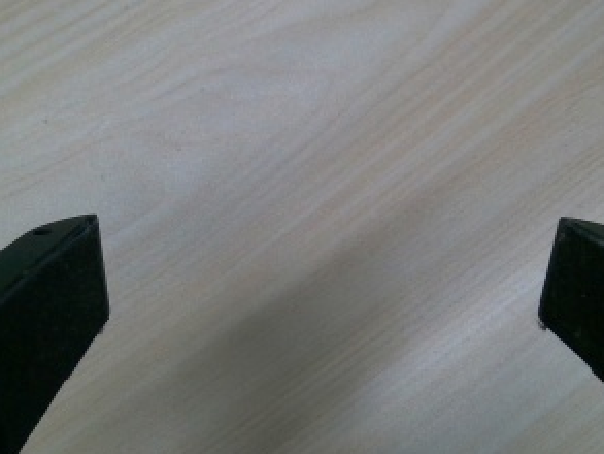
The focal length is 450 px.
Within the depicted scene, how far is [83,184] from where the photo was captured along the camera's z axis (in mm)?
143

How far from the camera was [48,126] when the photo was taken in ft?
0.476

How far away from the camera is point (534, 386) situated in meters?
0.141

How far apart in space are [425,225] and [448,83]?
5.0 centimetres

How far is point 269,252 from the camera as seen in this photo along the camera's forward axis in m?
0.143

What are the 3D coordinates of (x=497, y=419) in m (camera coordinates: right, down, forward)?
(0.061, 0.060, 0.139)

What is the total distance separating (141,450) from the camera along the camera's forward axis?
0.434ft

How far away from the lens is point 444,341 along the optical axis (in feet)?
0.466

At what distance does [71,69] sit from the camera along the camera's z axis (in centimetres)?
14.8

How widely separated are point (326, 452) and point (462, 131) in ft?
0.370

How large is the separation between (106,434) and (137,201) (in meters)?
0.072

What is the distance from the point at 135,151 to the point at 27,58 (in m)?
0.049

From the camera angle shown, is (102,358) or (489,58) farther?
(489,58)

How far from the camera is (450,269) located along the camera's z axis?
145mm

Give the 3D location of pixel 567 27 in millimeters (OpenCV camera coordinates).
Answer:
(94, -71, 160)

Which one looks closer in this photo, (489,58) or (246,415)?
(246,415)

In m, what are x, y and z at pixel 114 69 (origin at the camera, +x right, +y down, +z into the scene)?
(-0.063, -0.053, 0.149)

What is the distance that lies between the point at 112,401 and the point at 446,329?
0.106m

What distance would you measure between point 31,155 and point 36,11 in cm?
5.1

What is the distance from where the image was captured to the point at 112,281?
0.139 metres
